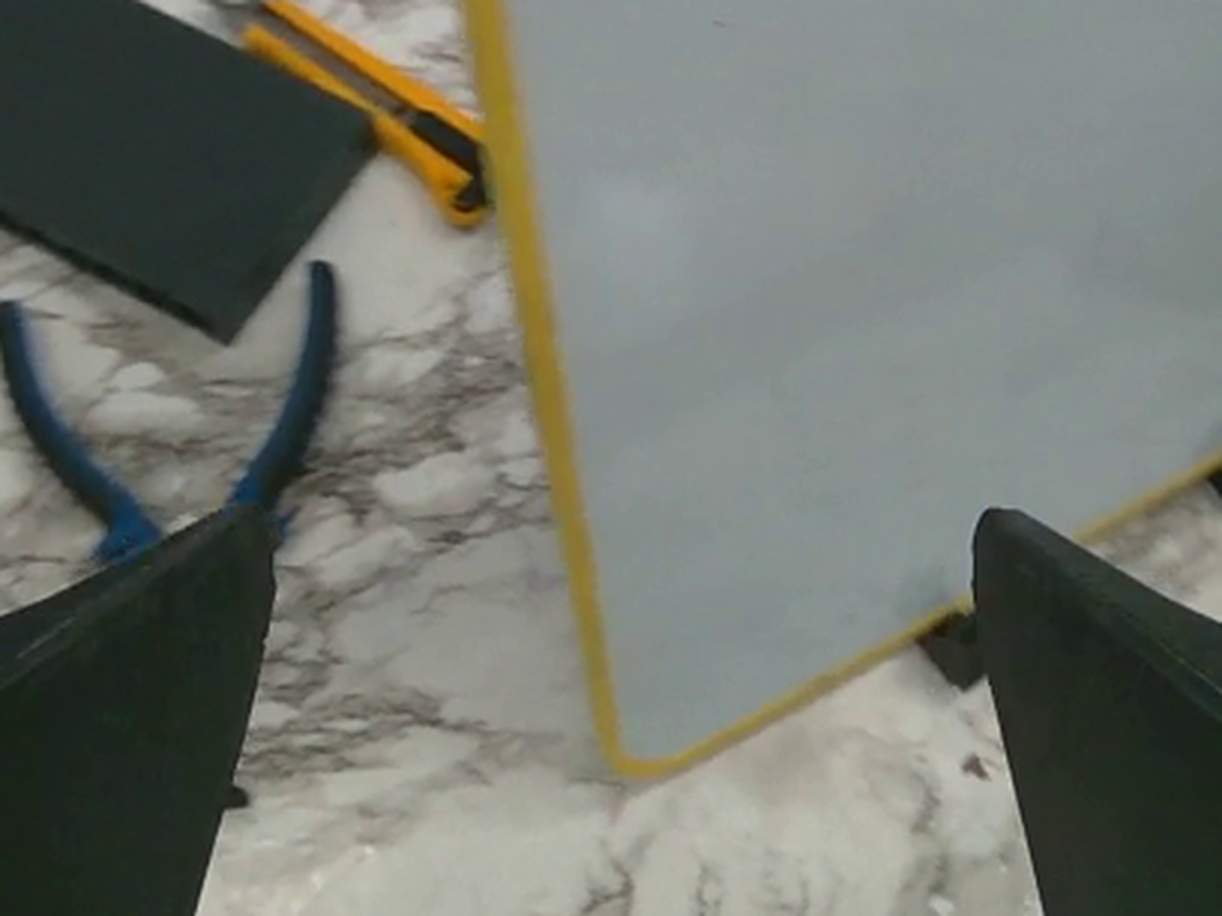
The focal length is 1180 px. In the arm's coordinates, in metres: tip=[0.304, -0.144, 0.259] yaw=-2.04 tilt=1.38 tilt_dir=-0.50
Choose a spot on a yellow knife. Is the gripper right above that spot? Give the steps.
Yellow knife: at (372, 106)
Going straight down, the gripper lands at: (533, 830)
Offset right in the picture ≈ -0.077 m
Offset up in the picture ≈ 0.256 m
Picture right, in the arm's axes = (cos(yaw), sin(yaw)) = (cos(-2.04), sin(-2.04)) = (-0.452, -0.892)
Picture up, in the arm's axes = (-sin(yaw), cos(yaw)) = (0.892, -0.452)
Move = offset right × picture right + offset up × picture up = -0.077 × (-0.452, -0.892) + 0.256 × (0.892, -0.452) = (0.263, -0.047) m
Goal = tip + move = (0.304, -0.144) + (0.263, -0.047) = (0.567, -0.191) m
Length of the move = √(0.263² + (-0.047)²) = 0.267 m
Lined up (within 0.02 m)? 0.267 ≥ 0.02, so no
